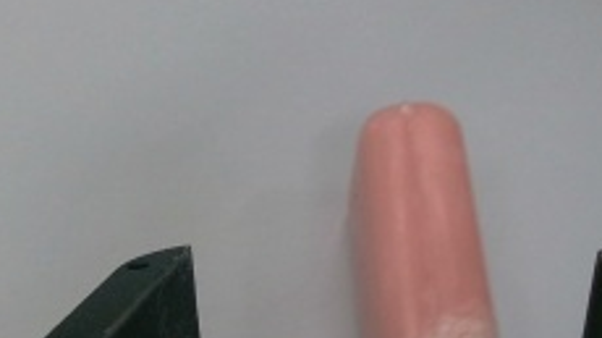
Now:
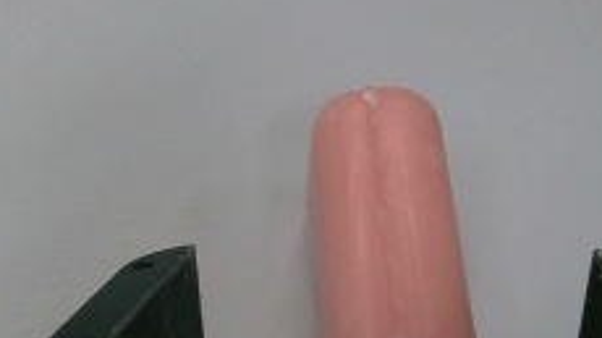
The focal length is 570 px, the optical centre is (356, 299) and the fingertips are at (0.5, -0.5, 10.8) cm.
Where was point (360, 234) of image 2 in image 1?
[399, 212]
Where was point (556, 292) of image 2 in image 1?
[562, 284]
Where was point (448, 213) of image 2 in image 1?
[470, 200]
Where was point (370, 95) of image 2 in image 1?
[407, 108]
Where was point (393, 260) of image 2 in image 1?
[425, 234]
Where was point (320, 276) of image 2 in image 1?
[364, 248]
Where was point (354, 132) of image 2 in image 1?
[393, 136]
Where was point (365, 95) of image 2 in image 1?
[402, 108]
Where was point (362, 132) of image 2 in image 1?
[400, 136]
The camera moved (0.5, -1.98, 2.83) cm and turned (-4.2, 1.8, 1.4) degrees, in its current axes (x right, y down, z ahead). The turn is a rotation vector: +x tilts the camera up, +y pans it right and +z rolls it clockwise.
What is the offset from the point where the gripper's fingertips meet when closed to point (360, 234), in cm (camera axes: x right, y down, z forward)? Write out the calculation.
Match in image 1: (399, 212)
Lens distortion: small
With the camera's turn undone = (399, 212) rotated by (4.2, -1.8, -1.4) degrees = (379, 168)
Disparity in y = 168 − 234 = -66 px
Pixels from centre = 168 − 299 = -131 px
Depth = (focal length × move down − pixels from centre × move ahead) / disparity = (570 × (-1.98) − (-131) × 2.83) / (-66) = (-1128.6 − (-370.73)) / (-66) = -757.87 / (-66) = 11.5 cm
Right of the camera = (x − centre x) × depth / focal length = (360 − 356) × 11.5 / 570 = 0.1 cm
Down from the camera = (y − centre y) × depth / focal length = (234 − 299) × 11.5 / 570 = -1.3 cm
Offset = (right, down, depth) − fingertips = (0.1, -1.3, 11.5) − (0.5, -0.5, 10.8) = (-0.4, -0.8, 0.7) cm
Would the fingertips close on that exact spot? maybe
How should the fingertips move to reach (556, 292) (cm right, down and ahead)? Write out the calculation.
Match in image 1: (562, 284)
Lens distortion: small
With the camera's turn undone = (562, 284) rotated by (4.2, -1.8, -1.4) degrees = (542, 238)
Disparity in y = 238 − 292 = -54 px
Pixels from centre = 238 − 299 = -61 px
Depth = (focal length × move down − pixels from centre × move ahead) / disparity = (570 × (-1.98) − (-61) × 2.83) / (-54) = (-1128.6 − (-172.63)) / (-54) = -955.97 / (-54) = 17.7 cm
Right of the camera = (x − centre x) × depth / focal length = (556 − 356) × 17.7 / 570 = 6.2 cm
Down from the camera = (y − centre y) × depth / focal length = (292 − 299) × 17.7 / 570 = -0.2 cm
Offset = (right, down, depth) − fingertips = (6.2, -0.2, 17.7) − (0.5, -0.5, 10.8) = (5.7, 0.3, 6.9) cm
Would the fingertips close on that exact spot? no
